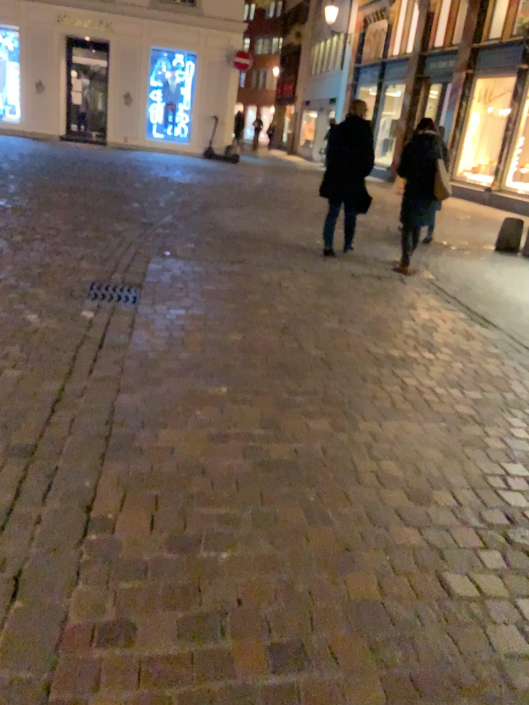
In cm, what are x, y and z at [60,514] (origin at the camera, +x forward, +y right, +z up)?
(200, -69, -58)

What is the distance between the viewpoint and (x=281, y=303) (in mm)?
4516

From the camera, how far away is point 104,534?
1928 mm

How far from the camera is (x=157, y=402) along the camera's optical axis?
2828 mm

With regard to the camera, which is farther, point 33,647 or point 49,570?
point 49,570

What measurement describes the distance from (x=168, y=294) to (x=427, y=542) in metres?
2.92

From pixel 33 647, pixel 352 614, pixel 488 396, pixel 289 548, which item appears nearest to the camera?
pixel 33 647

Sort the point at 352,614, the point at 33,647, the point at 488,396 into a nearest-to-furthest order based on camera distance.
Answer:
the point at 33,647 < the point at 352,614 < the point at 488,396

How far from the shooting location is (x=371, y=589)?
5.89ft

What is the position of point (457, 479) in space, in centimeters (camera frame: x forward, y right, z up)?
(246, 81, -56)

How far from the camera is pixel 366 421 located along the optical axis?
2857mm

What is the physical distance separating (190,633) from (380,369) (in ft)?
7.26

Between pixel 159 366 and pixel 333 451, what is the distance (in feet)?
3.77

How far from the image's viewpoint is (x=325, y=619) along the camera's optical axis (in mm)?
1668

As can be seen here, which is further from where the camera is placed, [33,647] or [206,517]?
[206,517]

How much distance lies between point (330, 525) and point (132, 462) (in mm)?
818

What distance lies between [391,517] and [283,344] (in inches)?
67.6

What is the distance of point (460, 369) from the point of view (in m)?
3.70

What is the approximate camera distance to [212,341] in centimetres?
364

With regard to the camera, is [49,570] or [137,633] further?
[49,570]

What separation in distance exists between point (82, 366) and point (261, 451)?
1182 mm

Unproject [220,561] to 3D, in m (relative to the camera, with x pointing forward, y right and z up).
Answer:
(1.85, -0.14, -0.68)

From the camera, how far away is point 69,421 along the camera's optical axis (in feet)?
8.47
